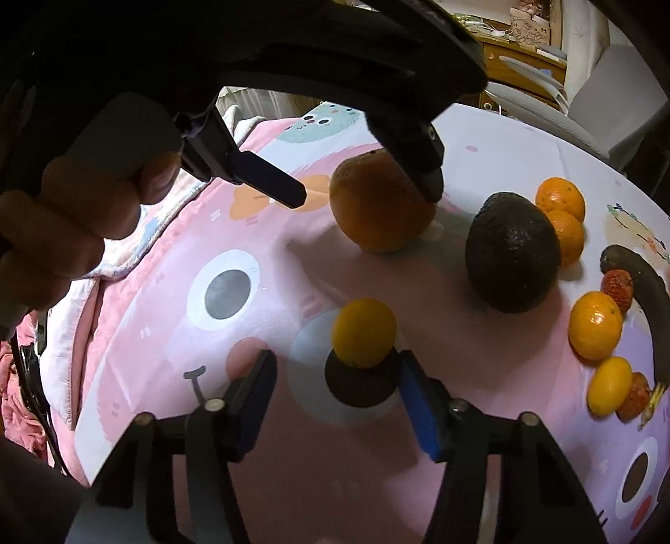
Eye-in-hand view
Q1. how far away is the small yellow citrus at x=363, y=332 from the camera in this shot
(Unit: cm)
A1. 11.3 cm

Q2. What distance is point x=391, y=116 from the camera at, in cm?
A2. 6.3 cm

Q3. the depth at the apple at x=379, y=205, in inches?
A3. 5.0 in

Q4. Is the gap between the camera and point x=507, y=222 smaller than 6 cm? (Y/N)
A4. N

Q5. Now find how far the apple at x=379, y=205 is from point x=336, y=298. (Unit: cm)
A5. 6.1 cm

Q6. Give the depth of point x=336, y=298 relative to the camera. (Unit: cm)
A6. 15.6 cm

